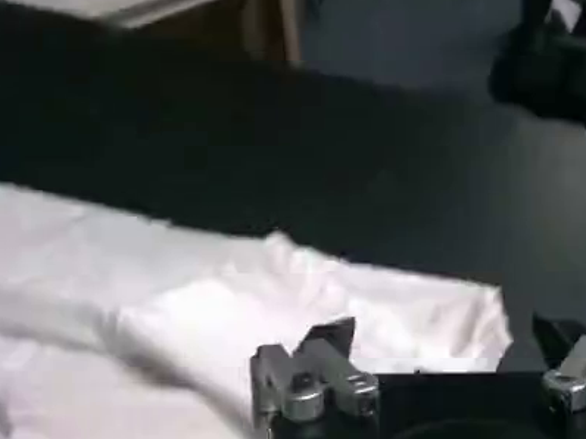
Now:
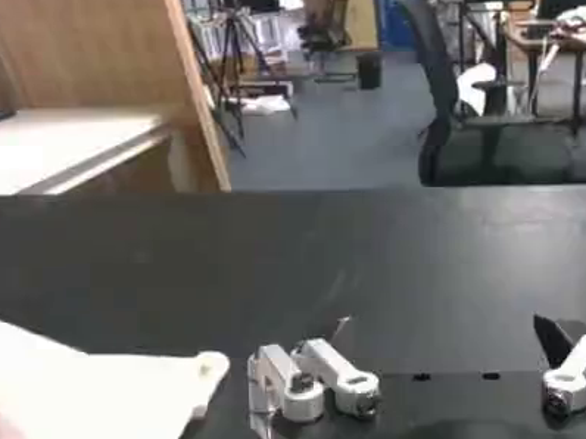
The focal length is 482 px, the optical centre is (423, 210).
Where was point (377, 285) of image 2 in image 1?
[414, 200]
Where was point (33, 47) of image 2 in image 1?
out of view
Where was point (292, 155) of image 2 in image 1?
[366, 30]
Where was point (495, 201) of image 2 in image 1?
[555, 140]
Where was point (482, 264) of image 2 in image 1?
[522, 205]
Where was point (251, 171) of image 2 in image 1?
[323, 43]
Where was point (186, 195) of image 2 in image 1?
[251, 59]
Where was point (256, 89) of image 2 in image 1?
out of view
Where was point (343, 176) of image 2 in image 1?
[413, 64]
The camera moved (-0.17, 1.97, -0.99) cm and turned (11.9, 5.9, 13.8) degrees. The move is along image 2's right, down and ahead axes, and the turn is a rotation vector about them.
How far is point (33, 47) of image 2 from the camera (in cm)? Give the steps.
Match in image 1: out of view, so can't triangulate
Depth by eye: about 135.0 cm
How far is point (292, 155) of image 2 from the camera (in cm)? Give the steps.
Match in image 1: (366, 30)
Lens distortion: small
Without the rotation = (366, 30) rotated by (-11.9, -5.9, -13.8) degrees = (291, 158)
Parallax in y = 158 - 155 = 3 px, too small to triangulate
Depth by eye: about 342.7 cm
